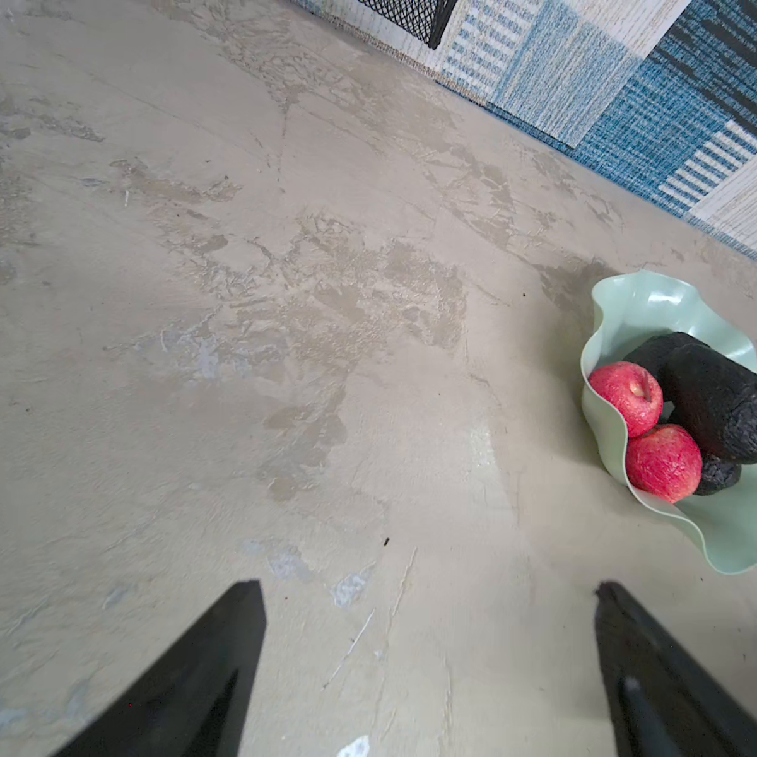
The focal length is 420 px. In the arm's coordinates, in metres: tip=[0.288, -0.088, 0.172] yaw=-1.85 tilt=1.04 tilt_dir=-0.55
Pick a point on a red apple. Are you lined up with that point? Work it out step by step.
Red apple: pixel (627, 398)
Going straight down, the gripper lands at: (297, 621)
Offset right in the picture ≈ 0.209 m
Offset up in the picture ≈ 0.132 m
Picture right, in the arm's axes = (cos(yaw), sin(yaw)) = (cos(-1.85), sin(-1.85)) = (-0.276, -0.961)
Picture up, in the arm's axes = (-sin(yaw), cos(yaw)) = (0.961, -0.276)
Move = offset right × picture right + offset up × picture up = 0.209 × (-0.276, -0.961) + 0.132 × (0.961, -0.276) = (0.069, -0.237) m
Goal = tip + move = (0.288, -0.088) + (0.069, -0.237) = (0.357, -0.325) m
Distance to move = √(0.069² + (-0.237)²) = 0.247 m
Lined up (within 0.02 m)? 0.247 ≥ 0.02, so no
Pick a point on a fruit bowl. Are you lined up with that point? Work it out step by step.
Fruit bowl: pixel (748, 524)
Going straight down, the gripper lands at: (297, 621)
Offset right in the picture ≈ 0.326 m
Offset up in the picture ≈ 0.058 m
Picture right, in the arm's axes = (cos(yaw), sin(yaw)) = (cos(-1.85), sin(-1.85)) = (-0.276, -0.961)
Picture up, in the arm's axes = (-sin(yaw), cos(yaw)) = (0.961, -0.276)
Move = offset right × picture right + offset up × picture up = 0.326 × (-0.276, -0.961) + 0.058 × (0.961, -0.276) = (-0.034, -0.329) m
Goal = tip + move = (0.288, -0.088) + (-0.034, -0.329) = (0.254, -0.417) m
Distance to move = √((-0.034)² + (-0.329)²) = 0.331 m
Lined up (within 0.02 m)? 0.331 ≥ 0.02, so no
